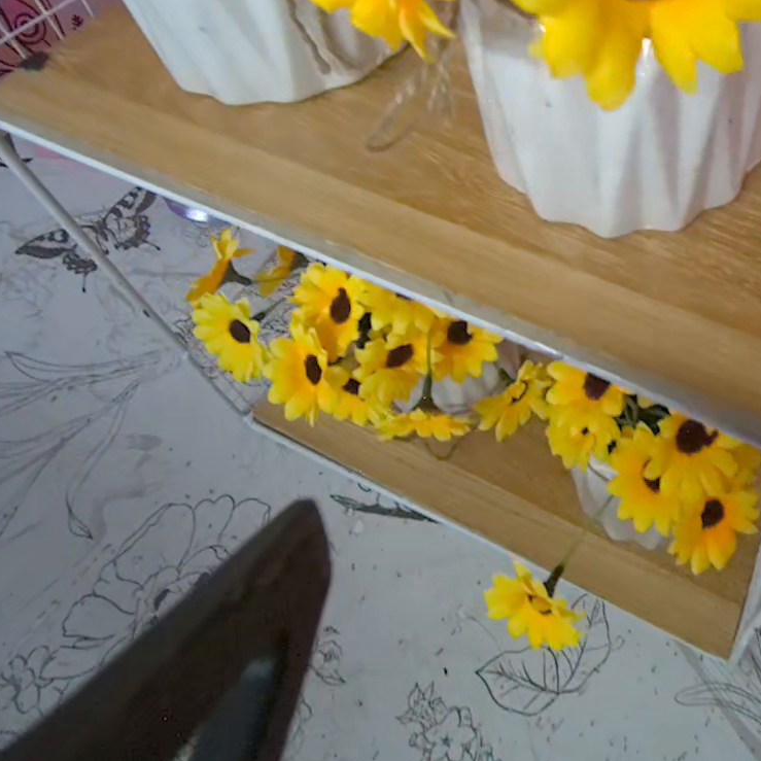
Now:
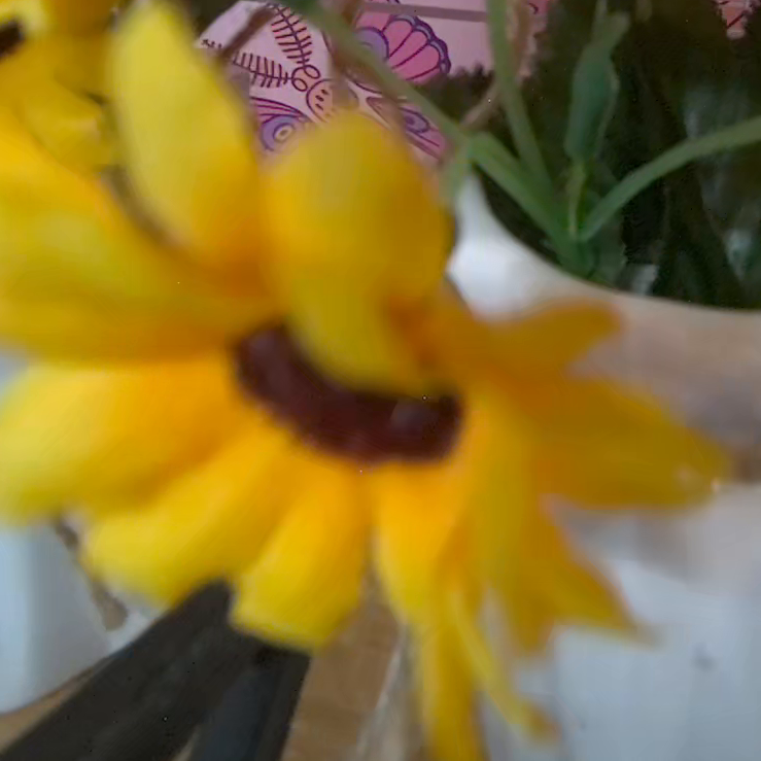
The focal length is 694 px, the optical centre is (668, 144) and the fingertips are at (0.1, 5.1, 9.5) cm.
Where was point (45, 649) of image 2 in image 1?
[297, 77]
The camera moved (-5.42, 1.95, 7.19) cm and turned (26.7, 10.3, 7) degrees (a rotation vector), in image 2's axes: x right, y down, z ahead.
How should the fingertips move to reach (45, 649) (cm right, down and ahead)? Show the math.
Match in image 1: (297, 77)
Lens distortion: small, but non-square pixels can throw off triangulation
Depth by eye ~ 10.5 cm
Right of the camera ~ -9.5 cm
Down from the camera ~ 7.2 cm
From the fingertips = (right, down, depth) - fingertips = (-9.5, 7.2, 10.5) - (0.1, 5.1, 9.5) = (-9.6, 2.1, 1.0) cm
Between the fingers? no
